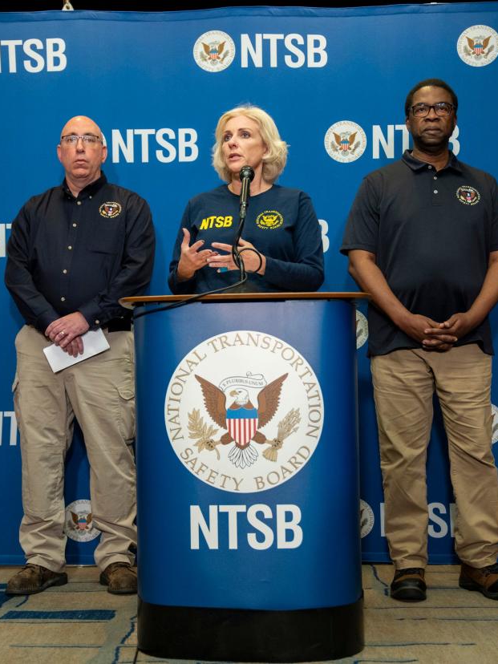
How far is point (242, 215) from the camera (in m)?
2.32
